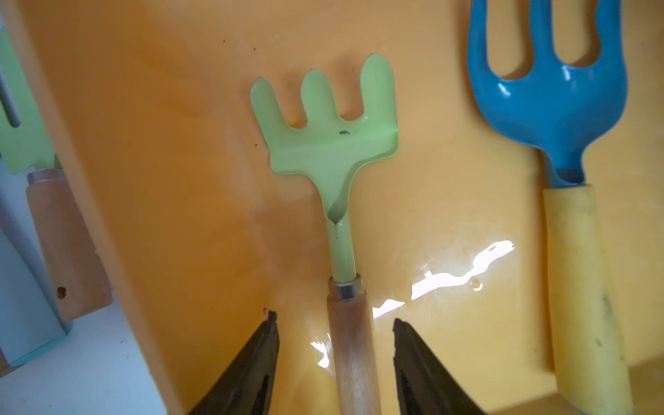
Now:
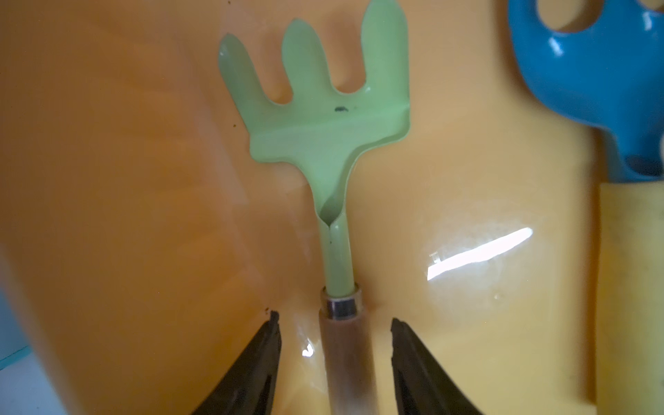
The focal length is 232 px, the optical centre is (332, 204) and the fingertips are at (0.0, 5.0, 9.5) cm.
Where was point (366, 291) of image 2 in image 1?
[366, 282]
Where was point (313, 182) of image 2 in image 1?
[322, 190]
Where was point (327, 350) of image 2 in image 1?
[334, 327]
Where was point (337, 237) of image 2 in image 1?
[342, 233]
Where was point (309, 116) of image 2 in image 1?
[319, 138]
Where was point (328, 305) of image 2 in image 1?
[334, 290]
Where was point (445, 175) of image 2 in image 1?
[426, 184]
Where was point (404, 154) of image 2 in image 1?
[394, 167]
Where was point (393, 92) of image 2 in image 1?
[385, 120]
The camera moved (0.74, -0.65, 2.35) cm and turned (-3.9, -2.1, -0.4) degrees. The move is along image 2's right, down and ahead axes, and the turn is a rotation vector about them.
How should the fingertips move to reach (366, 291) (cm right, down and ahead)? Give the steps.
Match in image 1: (366, 282)
Lens distortion: small
Corrected for the turn = (366, 282) rotated by (3.9, 2.1, 0.4) degrees = (373, 265)
Parallax in y = 265 − 291 = -26 px
Pixels from centre = 265 − 204 = 61 px
Depth = (focal length × move down − pixels from centre × move ahead) ÷ parallax = (232 × (-0.65) − 61 × 2.35) ÷ (-26) = (-150.8 − 143.35) ÷ (-26) = -294.15 ÷ (-26) = 11.3 cm
Right of the camera ≈ 1.7 cm
Down from the camera ≈ 4.0 cm
Offset = (right, down, depth) − fingertips = (1.7, 4.0, 11.3) − (0.0, 5.0, 9.5) = (1.7, -1.0, 1.8) cm
Between the fingers? no
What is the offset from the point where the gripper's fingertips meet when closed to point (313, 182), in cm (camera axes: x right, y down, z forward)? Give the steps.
Match in image 1: (322, 190)
Lens distortion: small
Corrected for the turn = (322, 190) rotated by (3.9, 2.1, 0.4) degrees = (331, 174)
Parallax in x = 331 − 313 = 18 px
Pixels from centre = 331 − 332 = -1 px
Depth = (focal length × move right − pixels from centre × move ahead) ÷ parallax = (232 × 0.74 − (-1) × 2.35) ÷ 18 = (171.68 − (-2.35)) ÷ 18 = 174.03 ÷ 18 = 9.7 cm
Right of the camera = (x − centre x) × depth ÷ focal length = (313 − 332) × 9.7 ÷ 232 = -0.8 cm
Down from the camera = (y − centre y) × depth ÷ focal length = (182 − 204) × 9.7 ÷ 232 = -0.9 cm
Offset = (right, down, depth) − fingertips = (-0.8, -0.9, 9.7) − (0.0, 5.0, 9.5) = (-0.8, -5.9, 0.2) cm
Between the fingers? no
